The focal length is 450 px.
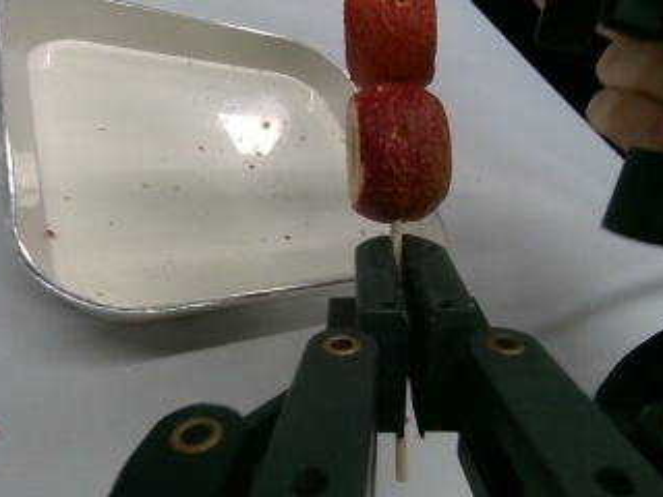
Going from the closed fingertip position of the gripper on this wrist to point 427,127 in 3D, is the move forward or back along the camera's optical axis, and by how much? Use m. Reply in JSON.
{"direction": "back", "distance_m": 0.033}

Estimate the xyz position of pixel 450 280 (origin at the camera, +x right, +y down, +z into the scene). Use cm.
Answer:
(2.2, 0.6, 8.1)

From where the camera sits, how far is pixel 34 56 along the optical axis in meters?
0.176

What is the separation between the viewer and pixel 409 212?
8.6 centimetres

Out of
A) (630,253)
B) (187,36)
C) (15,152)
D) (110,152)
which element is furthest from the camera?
(630,253)

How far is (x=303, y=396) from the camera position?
0.059 meters

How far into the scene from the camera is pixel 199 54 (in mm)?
219

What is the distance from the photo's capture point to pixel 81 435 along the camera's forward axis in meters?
0.109

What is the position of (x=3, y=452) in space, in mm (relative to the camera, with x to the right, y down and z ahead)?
(-72, 45, 101)

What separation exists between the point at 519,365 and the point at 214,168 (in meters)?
0.145

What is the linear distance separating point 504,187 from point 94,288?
239 millimetres

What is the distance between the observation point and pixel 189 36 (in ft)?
0.698

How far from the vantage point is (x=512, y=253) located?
237 millimetres

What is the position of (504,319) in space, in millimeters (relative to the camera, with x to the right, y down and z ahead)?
(79, 32, 200)

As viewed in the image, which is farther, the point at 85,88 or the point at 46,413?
the point at 85,88

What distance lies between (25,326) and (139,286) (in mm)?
29

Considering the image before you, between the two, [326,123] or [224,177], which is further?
[326,123]

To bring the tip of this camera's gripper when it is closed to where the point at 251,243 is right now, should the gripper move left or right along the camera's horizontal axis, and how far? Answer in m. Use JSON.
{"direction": "left", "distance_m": 0.043}

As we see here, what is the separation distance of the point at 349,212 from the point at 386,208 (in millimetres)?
111

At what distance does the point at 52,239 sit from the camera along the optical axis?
0.134 metres

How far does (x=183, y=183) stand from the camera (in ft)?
0.548

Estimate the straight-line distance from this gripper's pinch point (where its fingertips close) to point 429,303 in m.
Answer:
0.039

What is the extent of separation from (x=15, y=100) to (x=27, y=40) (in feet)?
0.132

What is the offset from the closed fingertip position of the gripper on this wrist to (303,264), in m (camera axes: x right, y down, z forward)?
(-0.025, -0.002, 0.055)

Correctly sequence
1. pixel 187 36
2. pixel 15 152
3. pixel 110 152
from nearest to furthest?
1. pixel 15 152
2. pixel 110 152
3. pixel 187 36

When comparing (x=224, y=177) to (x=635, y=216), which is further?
(x=224, y=177)

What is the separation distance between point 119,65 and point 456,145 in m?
0.196
